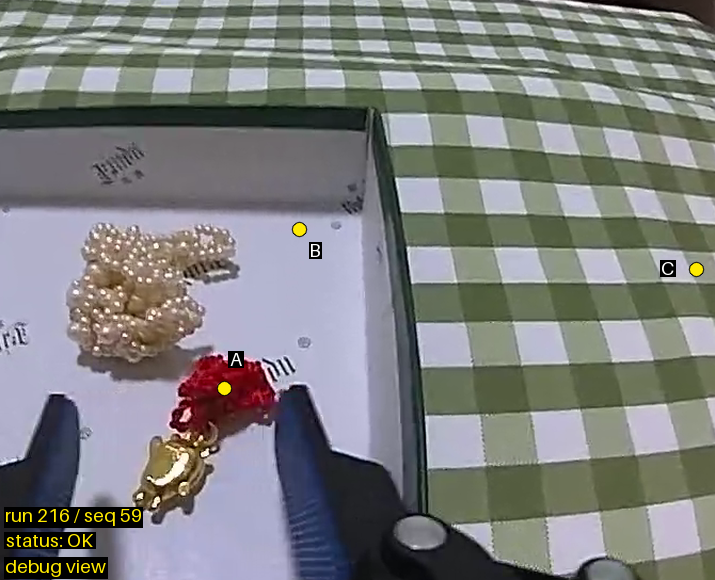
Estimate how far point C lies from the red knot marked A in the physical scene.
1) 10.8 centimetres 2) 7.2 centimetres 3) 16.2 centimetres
3
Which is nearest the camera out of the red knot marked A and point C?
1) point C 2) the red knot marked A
2
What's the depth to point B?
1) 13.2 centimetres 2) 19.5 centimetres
2
